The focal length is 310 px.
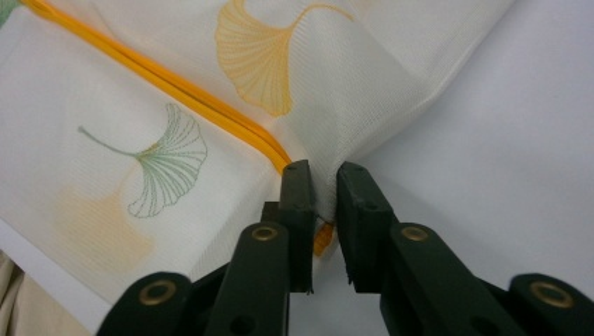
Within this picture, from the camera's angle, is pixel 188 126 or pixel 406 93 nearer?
pixel 406 93

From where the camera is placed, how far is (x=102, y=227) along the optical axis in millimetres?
148

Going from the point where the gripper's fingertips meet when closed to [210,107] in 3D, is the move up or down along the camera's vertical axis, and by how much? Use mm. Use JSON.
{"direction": "up", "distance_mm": 37}

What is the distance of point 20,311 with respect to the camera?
0.207m

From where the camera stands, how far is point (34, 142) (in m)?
0.174

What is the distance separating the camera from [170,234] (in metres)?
0.138

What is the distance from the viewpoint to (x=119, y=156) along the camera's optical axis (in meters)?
0.161

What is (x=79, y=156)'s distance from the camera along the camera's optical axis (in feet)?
0.544

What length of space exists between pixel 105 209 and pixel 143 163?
29 mm

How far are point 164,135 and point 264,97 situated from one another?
0.194 feet

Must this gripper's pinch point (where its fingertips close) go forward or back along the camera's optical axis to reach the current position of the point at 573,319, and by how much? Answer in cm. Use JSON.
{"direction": "back", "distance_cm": 6.2}

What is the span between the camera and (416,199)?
5.42 inches

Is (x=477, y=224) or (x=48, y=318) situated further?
(x=48, y=318)

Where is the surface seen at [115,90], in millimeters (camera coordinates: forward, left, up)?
(172, 103, 44)

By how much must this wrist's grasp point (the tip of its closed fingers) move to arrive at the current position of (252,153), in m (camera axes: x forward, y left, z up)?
(0.025, 0.028, 0.013)

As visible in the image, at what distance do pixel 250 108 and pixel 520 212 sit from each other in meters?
0.129

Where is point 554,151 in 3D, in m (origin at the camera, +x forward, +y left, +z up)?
(0.136, -0.116, 0.007)

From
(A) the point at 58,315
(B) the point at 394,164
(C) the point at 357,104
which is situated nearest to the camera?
(C) the point at 357,104

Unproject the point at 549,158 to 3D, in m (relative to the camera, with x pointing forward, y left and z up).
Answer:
(0.135, -0.113, 0.004)

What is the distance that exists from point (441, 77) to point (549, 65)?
0.203 feet

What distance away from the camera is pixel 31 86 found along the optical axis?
0.599ft

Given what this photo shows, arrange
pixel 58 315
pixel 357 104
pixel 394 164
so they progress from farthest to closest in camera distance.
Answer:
pixel 58 315, pixel 394 164, pixel 357 104

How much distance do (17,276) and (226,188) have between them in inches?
7.94

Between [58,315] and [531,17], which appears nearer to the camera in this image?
[531,17]

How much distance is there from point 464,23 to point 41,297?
0.295 meters

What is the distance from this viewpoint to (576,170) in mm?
133

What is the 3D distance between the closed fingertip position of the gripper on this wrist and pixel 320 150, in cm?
1.3
